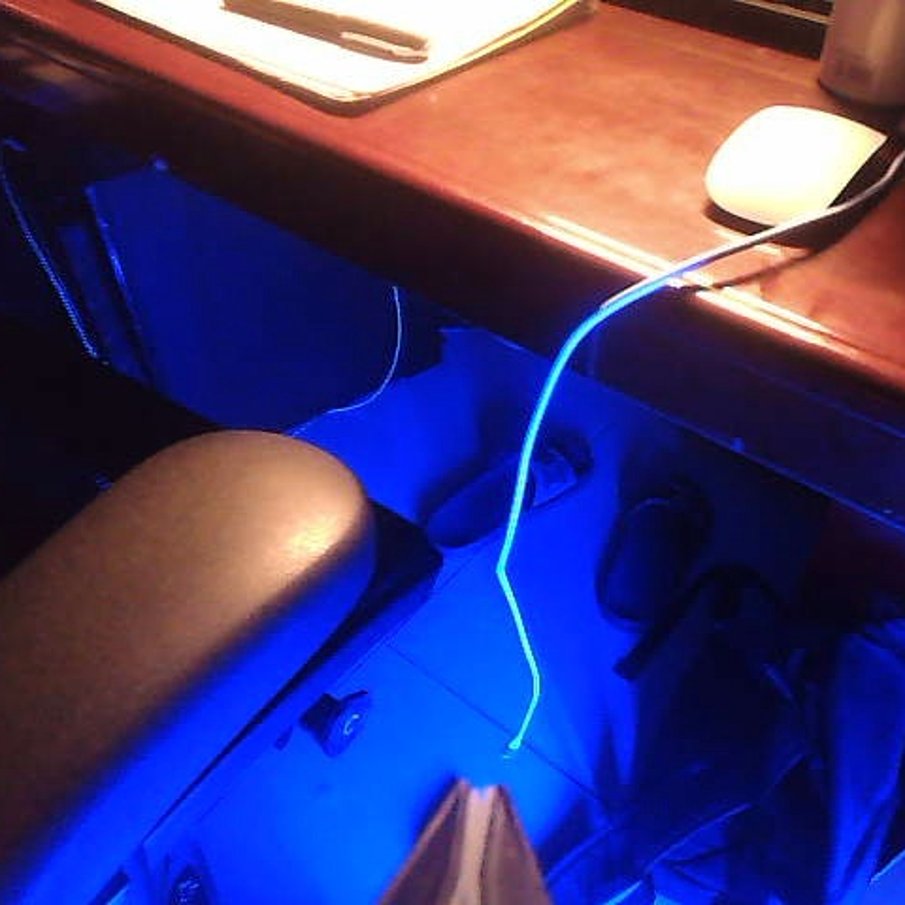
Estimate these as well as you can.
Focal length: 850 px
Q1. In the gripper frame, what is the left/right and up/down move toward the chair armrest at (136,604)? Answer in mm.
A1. 128 mm to the left, 95 mm down

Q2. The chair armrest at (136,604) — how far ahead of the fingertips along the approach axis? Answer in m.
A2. 0.150 m

